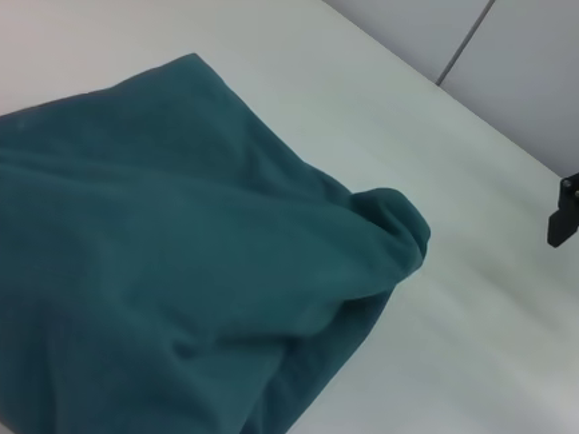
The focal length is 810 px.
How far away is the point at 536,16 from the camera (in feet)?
2.699

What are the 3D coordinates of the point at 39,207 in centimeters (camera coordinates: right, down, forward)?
(-11.8, -0.4, 39.7)

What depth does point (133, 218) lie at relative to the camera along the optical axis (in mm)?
424

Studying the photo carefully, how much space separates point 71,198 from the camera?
0.414 meters

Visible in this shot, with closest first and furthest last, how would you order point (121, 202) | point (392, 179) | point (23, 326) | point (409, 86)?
point (23, 326)
point (121, 202)
point (392, 179)
point (409, 86)

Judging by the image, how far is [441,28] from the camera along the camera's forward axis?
880 millimetres

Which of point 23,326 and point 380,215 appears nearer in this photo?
point 23,326

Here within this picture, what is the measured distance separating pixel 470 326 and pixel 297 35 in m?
0.388

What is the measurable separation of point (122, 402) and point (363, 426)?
0.391 feet

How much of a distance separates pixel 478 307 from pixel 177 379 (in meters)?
0.249

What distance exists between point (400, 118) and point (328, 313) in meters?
0.349

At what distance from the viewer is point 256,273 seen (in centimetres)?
43.6

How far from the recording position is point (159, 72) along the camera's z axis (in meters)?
0.570

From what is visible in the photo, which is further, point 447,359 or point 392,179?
point 392,179

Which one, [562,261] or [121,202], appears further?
[562,261]

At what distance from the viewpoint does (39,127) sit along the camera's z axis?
45.1 centimetres

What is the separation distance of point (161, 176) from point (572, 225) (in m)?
0.259

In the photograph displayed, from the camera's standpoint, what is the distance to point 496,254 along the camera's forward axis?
0.608 meters

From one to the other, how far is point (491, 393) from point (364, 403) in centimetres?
9.8

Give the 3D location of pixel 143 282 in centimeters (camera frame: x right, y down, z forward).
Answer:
(-6.9, 3.1, 38.8)

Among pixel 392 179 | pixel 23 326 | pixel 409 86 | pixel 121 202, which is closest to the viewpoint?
pixel 23 326

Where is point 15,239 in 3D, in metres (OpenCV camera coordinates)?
(-0.121, 0.010, 0.371)

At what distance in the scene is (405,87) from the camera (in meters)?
0.824
